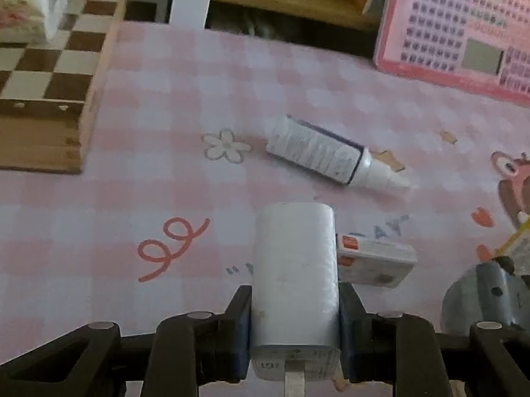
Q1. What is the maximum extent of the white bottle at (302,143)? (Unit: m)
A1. 0.116

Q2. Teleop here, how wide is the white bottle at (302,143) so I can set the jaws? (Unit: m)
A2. 0.032

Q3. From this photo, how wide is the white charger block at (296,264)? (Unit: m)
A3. 0.024

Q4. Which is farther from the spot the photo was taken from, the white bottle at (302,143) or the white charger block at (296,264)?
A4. white bottle

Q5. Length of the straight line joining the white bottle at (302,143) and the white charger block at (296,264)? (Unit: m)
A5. 0.212

